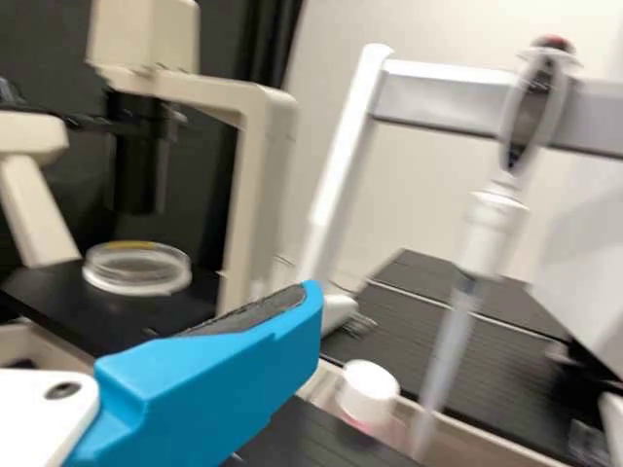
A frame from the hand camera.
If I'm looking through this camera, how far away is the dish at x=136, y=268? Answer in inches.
17.6

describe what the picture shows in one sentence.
a blurry view of a lab setup with a blue gripper finger in front, a petri dish under a microscope-like device on the left, and a pipette hanging from a white rack on the right.

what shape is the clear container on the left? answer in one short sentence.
it's round and shallow.

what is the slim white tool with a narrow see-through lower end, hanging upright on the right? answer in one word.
pipette

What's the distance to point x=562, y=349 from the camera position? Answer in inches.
17.8

